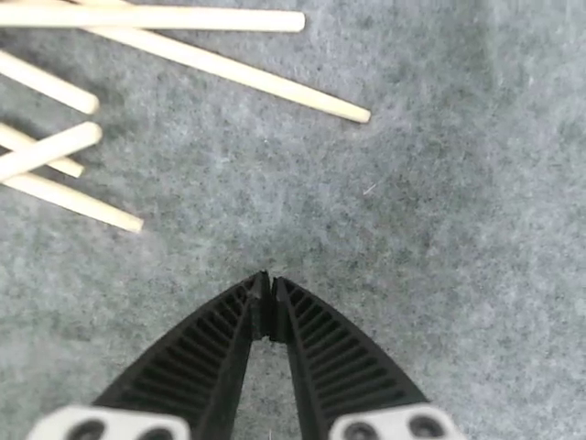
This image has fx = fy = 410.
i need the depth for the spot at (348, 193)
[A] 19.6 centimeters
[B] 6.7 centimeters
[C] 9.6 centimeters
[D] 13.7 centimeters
[D]
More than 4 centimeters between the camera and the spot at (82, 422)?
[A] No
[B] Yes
[B]
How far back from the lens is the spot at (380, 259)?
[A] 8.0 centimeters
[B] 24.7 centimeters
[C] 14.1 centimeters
[C]
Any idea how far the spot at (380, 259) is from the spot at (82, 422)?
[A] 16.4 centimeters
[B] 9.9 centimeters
[B]
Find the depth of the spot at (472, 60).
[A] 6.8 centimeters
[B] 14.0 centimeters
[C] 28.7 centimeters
[B]
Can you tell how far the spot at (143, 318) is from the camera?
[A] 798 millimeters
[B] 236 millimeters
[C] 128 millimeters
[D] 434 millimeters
[C]
